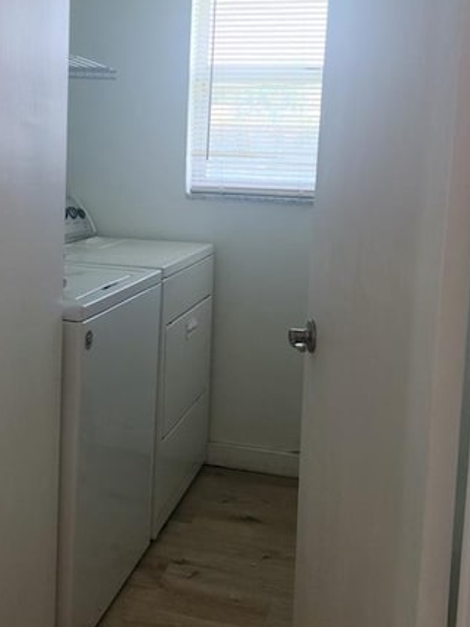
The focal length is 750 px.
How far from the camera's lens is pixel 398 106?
109 cm

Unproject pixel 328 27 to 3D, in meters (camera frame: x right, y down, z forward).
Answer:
(0.19, -0.58, 1.50)

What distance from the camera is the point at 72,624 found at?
193 centimetres

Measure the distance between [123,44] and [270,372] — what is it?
4.99ft

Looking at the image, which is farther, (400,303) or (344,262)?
(344,262)

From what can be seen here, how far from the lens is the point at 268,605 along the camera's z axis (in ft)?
7.63

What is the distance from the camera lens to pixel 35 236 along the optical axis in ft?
5.17

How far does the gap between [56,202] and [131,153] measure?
1.50 meters

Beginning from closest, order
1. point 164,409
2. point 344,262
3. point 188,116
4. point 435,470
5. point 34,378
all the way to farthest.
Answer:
1. point 435,470
2. point 344,262
3. point 34,378
4. point 164,409
5. point 188,116

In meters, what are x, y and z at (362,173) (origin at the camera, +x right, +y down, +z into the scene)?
(0.21, -0.24, 1.26)

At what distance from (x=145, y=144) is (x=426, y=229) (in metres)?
2.30

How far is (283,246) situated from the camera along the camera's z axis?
10.3ft

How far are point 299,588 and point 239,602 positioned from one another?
678mm

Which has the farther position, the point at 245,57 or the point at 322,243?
the point at 245,57

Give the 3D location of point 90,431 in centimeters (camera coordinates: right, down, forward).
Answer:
(-37, 29, 188)

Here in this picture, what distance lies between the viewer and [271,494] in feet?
10.2

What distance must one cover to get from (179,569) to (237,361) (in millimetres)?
1009

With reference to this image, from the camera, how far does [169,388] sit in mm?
2600

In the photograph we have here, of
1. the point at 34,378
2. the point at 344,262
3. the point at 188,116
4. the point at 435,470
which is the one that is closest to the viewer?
the point at 435,470

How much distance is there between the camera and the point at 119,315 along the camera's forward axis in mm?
2018

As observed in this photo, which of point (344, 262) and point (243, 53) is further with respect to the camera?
point (243, 53)

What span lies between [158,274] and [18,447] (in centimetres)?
92

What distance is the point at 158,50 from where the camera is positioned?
3016 millimetres
